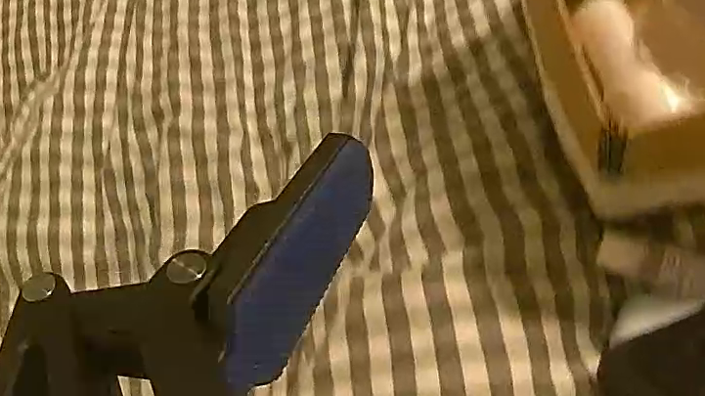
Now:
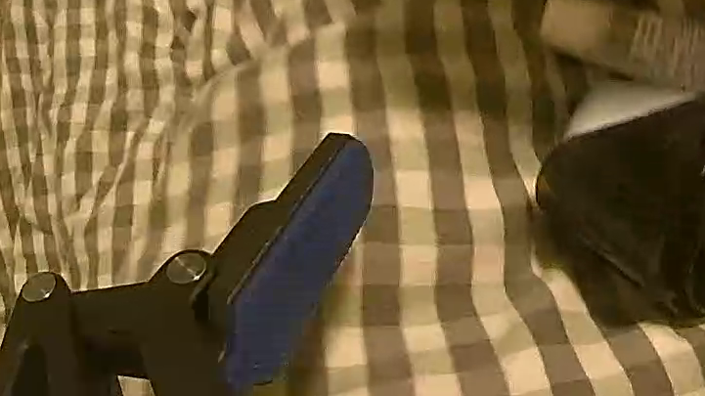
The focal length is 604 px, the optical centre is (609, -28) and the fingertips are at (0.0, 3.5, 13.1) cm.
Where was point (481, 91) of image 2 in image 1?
[558, 302]
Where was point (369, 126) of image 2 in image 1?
[484, 328]
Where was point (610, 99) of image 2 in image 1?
[643, 308]
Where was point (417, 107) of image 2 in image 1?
[518, 316]
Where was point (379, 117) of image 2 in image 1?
[492, 323]
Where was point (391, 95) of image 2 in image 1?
[500, 309]
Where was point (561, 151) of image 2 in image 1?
[614, 349]
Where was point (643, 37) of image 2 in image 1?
[667, 266]
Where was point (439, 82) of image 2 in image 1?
[531, 298]
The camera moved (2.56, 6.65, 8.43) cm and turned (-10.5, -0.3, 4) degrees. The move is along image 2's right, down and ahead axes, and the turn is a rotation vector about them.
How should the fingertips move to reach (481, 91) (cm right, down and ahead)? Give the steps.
In image 1: (558, 302)
Lens distortion: significant, but it mostly cancels in the depth
Corrected for the turn = (558, 302) rotated by (10.5, 0.3, -4) degrees = (583, 172)
Disparity in x = 583 − 481 = 102 px
Pixels from centre = 583 − 609 = -26 px
Depth = (focal length × move right − pixels from centre × move ahead) / disparity = (604 × 2.56 − (-26) × 8.43) / 102 = (1546.24 − (-219.18)) / 102 = 1765.42 / 102 = 17.3 cm
Right of the camera = (x − centre x) × depth / focal length = (481 − 609) × 17.3 / 604 = -3.7 cm
Down from the camera = (y − centre y) × depth / focal length = (91 − (-28)) × 17.3 / 604 = 3.4 cm
From the fingertips = (right, down, depth) − fingertips = (-3.7, 3.4, 17.3) − (0.0, 3.5, 13.1) = (-3.7, -0.1, 4.2) cm
Between the fingers? no
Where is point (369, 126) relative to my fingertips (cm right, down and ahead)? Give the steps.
In image 1: (484, 328)
Lens distortion: significant, but it mostly cancels in the depth
Corrected for the turn = (484, 328) rotated by (10.5, 0.3, -4) degrees = (517, 199)
Disparity in x = 517 − 369 = 148 px
Pixels from centre = 517 − 609 = -92 px
Depth = (focal length × move right − pixels from centre × move ahead) / disparity = (604 × 2.56 − (-92) × 8.43) / 148 = (1546.24 − (-775.56)) / 148 = 2321.8 / 148 = 15.7 cm
Right of the camera ≈ -6.8 cm
Down from the camera ≈ 4.4 cm
From the fingertips = (right, down, depth) − fingertips = (-6.8, 4.4, 15.7) − (0.0, 3.5, 13.1) = (-6.8, 0.9, 2.6) cm
Between the fingers? no
